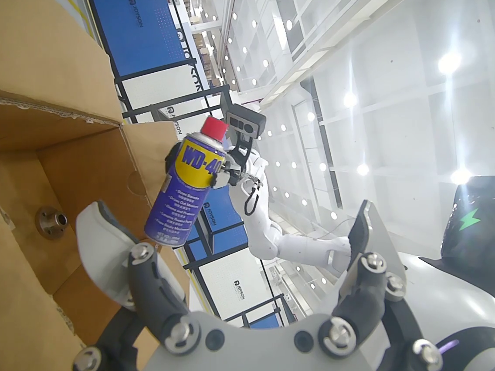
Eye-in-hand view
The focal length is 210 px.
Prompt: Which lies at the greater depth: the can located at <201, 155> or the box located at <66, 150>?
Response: the box

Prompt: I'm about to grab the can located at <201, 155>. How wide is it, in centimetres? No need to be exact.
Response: 6 centimetres

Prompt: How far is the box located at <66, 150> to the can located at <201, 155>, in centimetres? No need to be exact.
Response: 28 centimetres

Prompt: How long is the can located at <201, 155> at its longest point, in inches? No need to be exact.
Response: 7 inches

